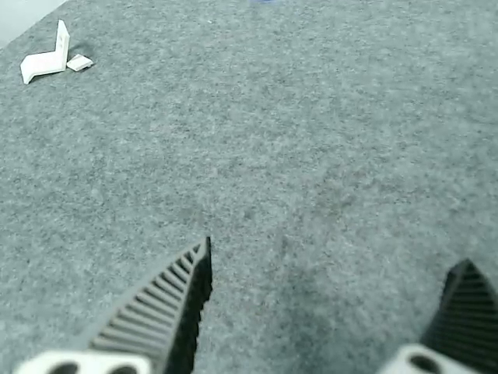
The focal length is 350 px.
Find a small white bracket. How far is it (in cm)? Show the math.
Position in the image: (43, 63)
Edges: (26, 83), (69, 36)
Apparent size = sqrt((69 - 26)^2 + (83 - 36)^2) = 64 px
True size: about 5.9 cm
Depth = focal length * true size / apparent size = 350 * 5.9 / 64 = 32.3 cm
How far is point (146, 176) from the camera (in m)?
0.24
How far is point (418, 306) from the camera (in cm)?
17.3
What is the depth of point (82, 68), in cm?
32.8
